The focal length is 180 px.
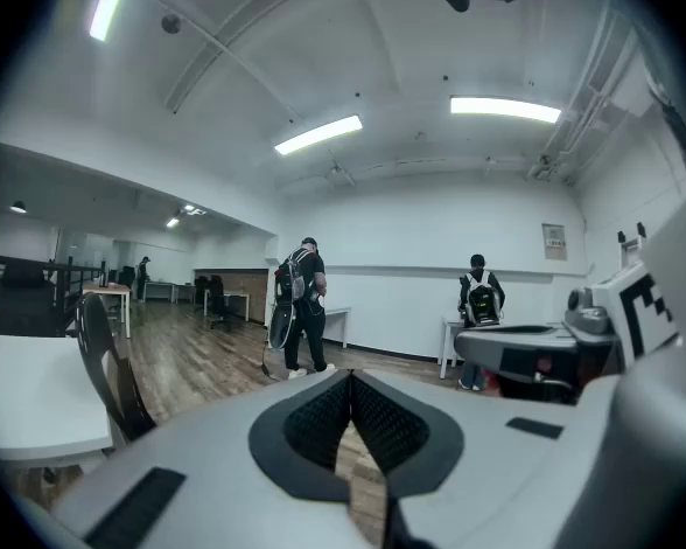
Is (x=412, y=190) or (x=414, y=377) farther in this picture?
(x=412, y=190)

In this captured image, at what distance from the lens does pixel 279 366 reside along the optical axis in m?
2.060

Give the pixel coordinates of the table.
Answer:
(30, 416)

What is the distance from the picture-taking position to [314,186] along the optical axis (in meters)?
3.564

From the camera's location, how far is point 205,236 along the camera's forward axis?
18.727 feet

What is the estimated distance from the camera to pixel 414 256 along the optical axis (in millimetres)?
2721

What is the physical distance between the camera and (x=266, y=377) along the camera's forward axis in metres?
1.716

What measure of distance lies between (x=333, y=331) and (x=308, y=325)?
155.6 cm

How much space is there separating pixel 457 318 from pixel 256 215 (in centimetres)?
398.5

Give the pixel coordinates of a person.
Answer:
(301, 308)

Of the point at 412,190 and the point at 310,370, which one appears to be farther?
the point at 412,190

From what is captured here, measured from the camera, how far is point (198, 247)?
5.882m

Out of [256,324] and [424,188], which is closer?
[424,188]

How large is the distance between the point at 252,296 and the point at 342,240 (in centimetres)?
291.3

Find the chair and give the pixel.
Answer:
(102, 366)

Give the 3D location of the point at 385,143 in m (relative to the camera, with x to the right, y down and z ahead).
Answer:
(0.645, -2.060, 2.369)

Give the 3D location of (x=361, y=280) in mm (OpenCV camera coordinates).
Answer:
(323, 115, 3129)

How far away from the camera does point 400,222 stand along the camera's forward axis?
2857 mm

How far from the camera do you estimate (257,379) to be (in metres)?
1.658

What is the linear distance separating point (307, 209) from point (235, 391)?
343.3 cm
